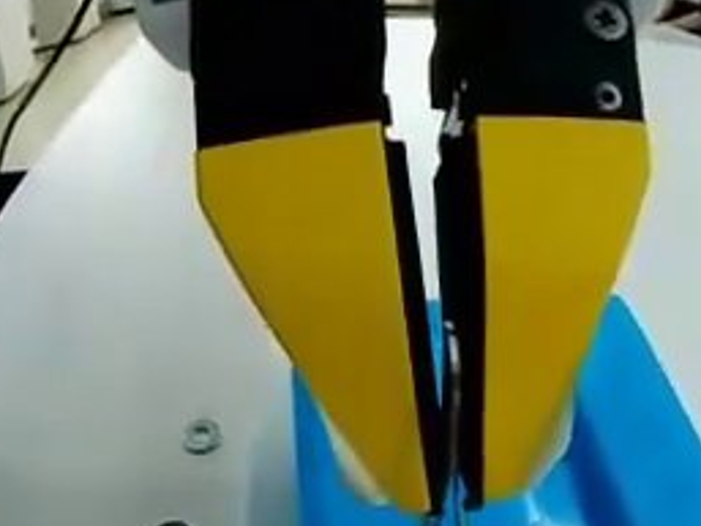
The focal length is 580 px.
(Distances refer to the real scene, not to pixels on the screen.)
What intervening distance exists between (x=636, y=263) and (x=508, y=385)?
0.278 meters

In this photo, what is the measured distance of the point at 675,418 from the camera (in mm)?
154

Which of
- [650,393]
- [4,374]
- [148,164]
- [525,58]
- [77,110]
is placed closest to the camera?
[525,58]

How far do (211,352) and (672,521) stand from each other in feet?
0.658

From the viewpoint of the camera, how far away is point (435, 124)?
17.34 inches

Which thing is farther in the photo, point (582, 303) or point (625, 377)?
point (625, 377)

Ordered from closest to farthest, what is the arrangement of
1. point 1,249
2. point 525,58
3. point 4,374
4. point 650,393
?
point 525,58
point 650,393
point 4,374
point 1,249

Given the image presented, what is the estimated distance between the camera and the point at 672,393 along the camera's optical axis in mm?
158

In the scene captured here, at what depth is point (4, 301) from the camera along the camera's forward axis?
0.964 ft

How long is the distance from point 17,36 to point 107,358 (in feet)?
11.683

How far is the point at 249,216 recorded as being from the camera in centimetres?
6.1

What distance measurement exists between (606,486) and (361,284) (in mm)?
173

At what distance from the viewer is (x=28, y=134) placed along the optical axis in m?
2.390

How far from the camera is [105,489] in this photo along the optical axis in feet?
0.655

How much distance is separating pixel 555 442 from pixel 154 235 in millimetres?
306

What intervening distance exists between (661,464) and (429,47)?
54.5cm

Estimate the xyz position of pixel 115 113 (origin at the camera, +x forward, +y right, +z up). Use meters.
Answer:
(0.498, -0.222, 0.143)

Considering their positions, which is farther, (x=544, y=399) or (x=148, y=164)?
(x=148, y=164)

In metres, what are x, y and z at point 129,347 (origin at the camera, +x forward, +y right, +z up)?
(0.260, -0.107, -0.037)

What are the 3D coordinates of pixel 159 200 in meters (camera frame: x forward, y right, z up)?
(0.364, -0.126, 0.043)

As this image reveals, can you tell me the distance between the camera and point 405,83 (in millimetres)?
515

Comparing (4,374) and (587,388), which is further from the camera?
(4,374)

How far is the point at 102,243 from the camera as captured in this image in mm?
330
